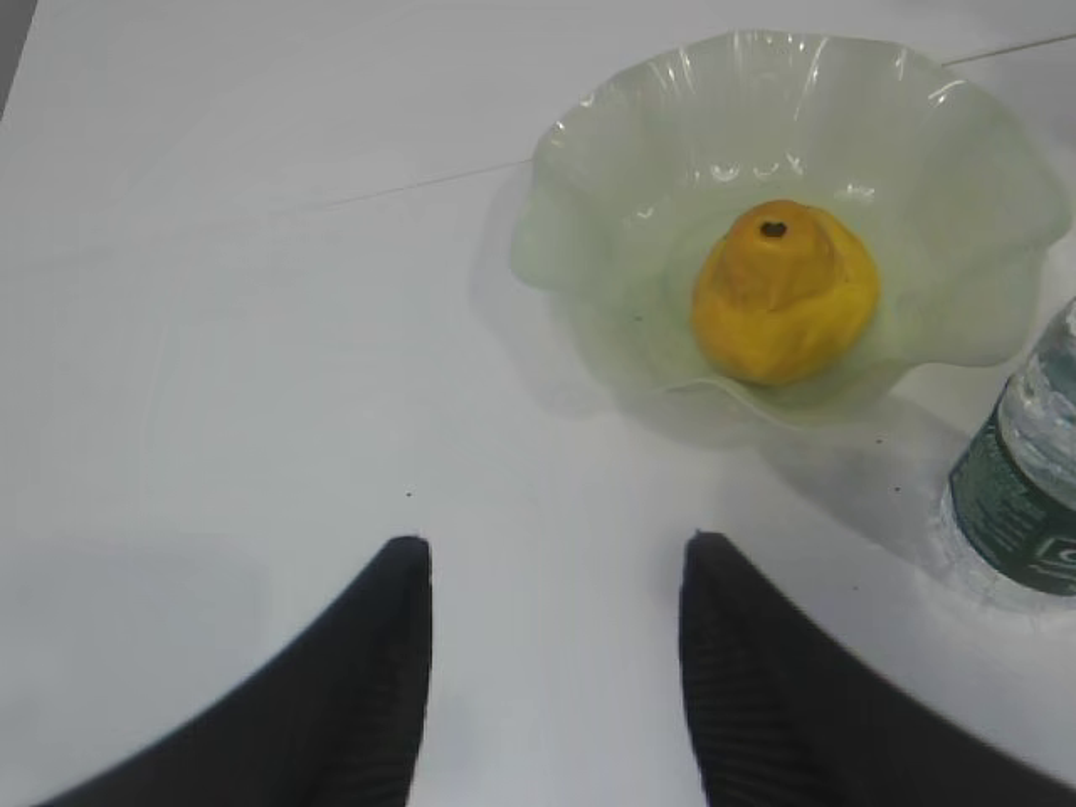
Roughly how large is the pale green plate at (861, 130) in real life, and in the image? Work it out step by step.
True size ≈ 20.7 cm
Opposite edges: (534, 176), (1040, 268)
Apparent size = sqrt((1040 - 534)^2 + (268 - 176)^2) = 514 px
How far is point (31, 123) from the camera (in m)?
0.556
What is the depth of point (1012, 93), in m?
0.437
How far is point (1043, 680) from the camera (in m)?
0.280
